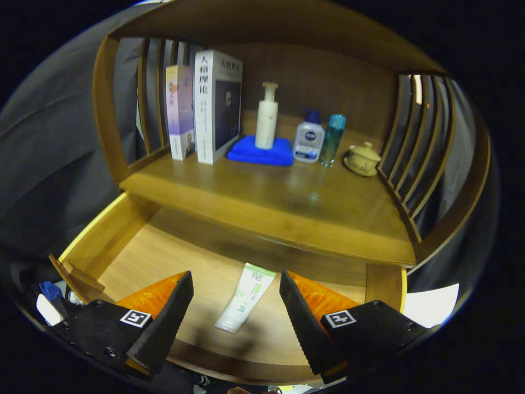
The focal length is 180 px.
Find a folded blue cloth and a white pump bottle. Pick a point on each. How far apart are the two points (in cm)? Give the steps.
Folded blue cloth: at (261, 153), depth ≈ 34.2 cm
White pump bottle: at (267, 117), depth ≈ 33.3 cm
Offset across the image ≈ 9.3 cm
Depth offset = 34.2 - 33.3 = 0.9 cm
Distance = √(offset across the image² + depth offset²) = √(9.3² + 0.9²) = 9.3 cm
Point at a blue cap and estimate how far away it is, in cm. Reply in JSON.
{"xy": [313, 117], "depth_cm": 29.5}
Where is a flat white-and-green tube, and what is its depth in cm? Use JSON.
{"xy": [245, 298], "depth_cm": 23.2}
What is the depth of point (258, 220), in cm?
22.4
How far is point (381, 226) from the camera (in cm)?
21.4
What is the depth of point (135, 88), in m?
0.541
